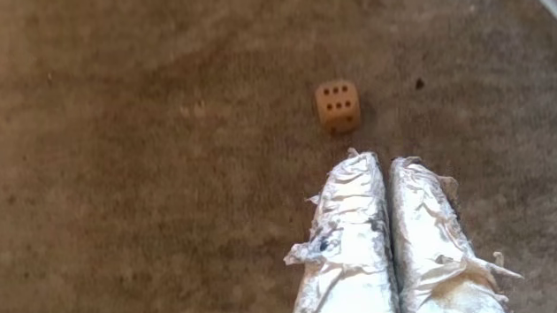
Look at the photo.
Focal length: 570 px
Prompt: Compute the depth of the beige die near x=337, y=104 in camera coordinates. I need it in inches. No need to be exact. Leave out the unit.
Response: 28

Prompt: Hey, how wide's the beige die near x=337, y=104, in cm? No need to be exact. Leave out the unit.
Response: 5

